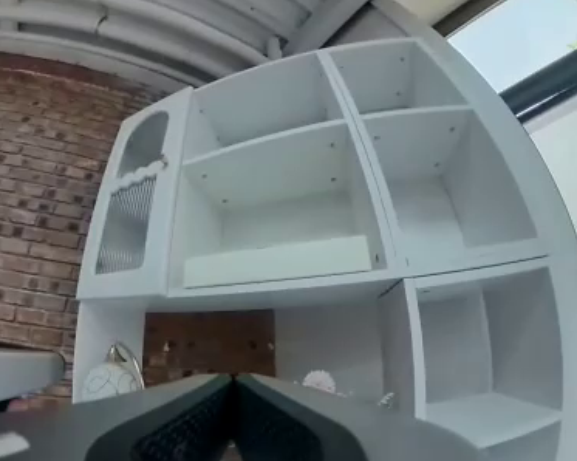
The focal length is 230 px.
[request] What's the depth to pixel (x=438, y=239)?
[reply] 0.574 meters.
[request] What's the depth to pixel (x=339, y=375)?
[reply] 0.766 meters.
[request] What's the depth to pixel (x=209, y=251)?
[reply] 0.581 meters.
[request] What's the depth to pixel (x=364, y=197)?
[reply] 0.445 meters.
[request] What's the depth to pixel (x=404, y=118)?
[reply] 0.454 meters.
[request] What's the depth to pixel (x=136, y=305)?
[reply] 0.477 meters.
